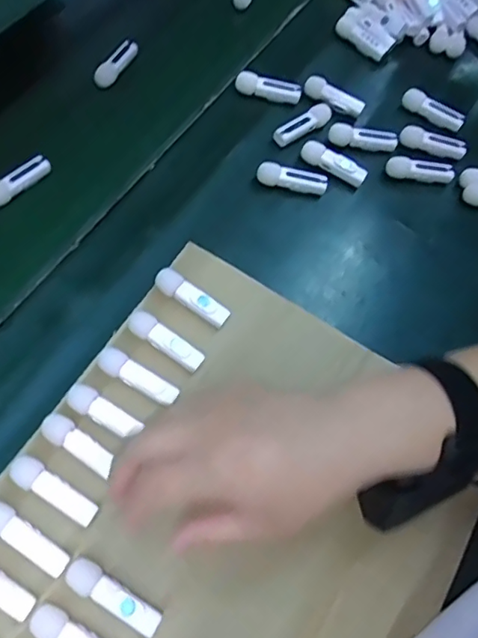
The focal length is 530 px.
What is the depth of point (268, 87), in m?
0.520
